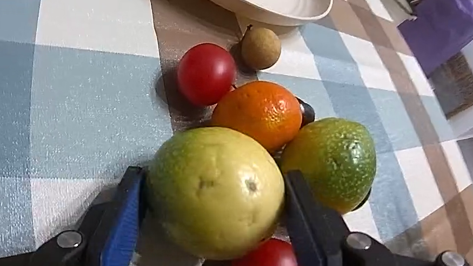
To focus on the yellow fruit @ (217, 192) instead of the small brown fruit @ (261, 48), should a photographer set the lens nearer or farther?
nearer
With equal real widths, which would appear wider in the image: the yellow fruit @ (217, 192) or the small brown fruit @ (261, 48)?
the yellow fruit
